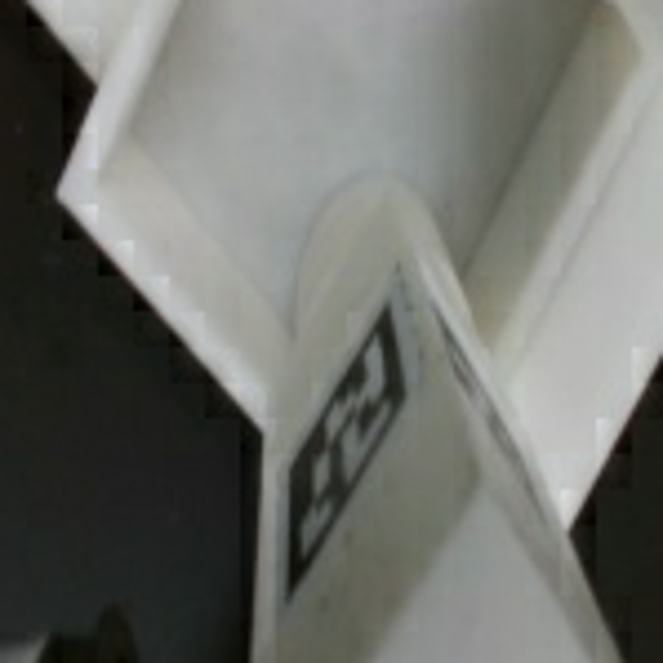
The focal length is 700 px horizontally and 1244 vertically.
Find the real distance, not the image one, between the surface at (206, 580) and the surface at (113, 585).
0.8 inches
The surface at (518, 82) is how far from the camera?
5.6 inches
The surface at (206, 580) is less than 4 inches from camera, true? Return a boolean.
false
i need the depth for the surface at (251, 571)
6.4 inches
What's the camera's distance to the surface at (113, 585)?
6.4 inches
